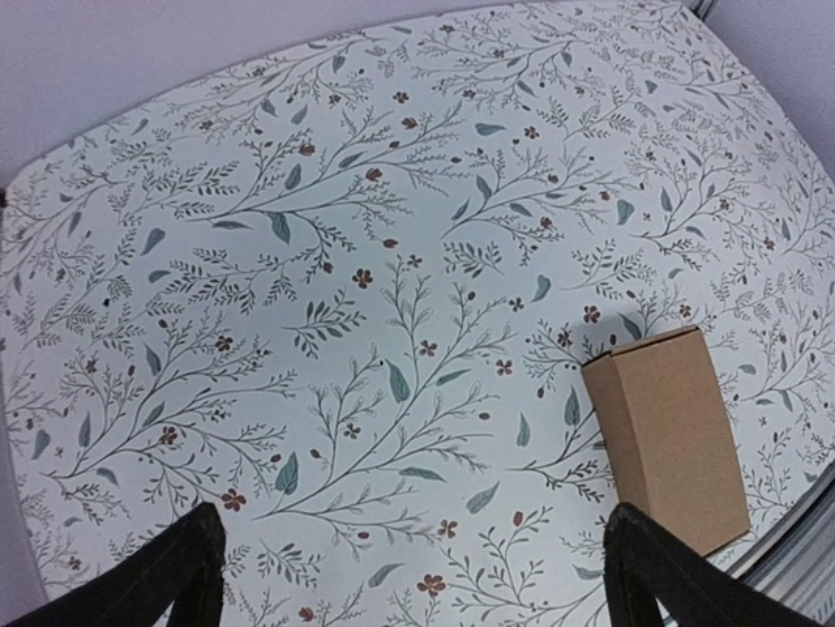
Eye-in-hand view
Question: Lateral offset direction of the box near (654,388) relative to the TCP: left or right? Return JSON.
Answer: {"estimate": "right"}

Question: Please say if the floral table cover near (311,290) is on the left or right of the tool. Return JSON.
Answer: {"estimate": "left"}

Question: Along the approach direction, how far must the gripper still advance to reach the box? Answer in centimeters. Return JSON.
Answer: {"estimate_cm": 17.7}

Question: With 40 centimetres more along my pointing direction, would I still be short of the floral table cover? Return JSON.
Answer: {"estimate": false}

